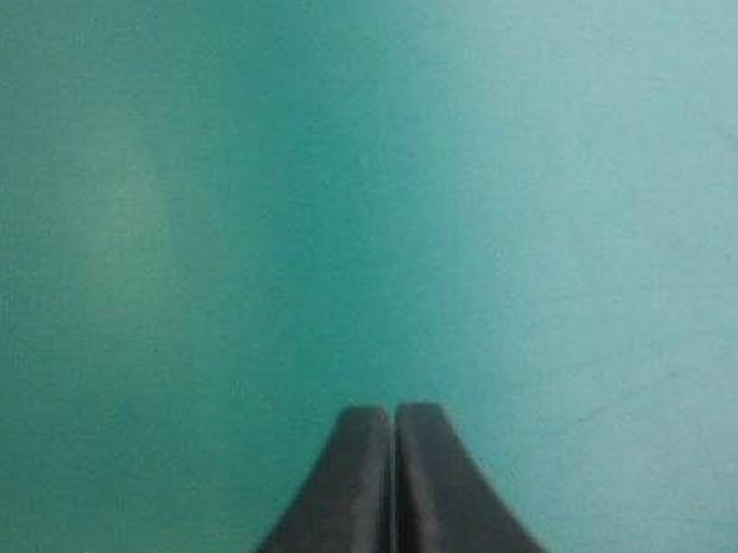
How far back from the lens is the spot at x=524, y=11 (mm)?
364 mm
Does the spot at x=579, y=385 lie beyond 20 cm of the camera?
yep
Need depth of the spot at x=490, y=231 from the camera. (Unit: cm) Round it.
34 cm
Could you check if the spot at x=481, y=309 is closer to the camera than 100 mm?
nope
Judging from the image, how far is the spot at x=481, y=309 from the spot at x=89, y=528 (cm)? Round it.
16 cm
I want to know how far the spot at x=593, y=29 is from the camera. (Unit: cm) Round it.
36 cm
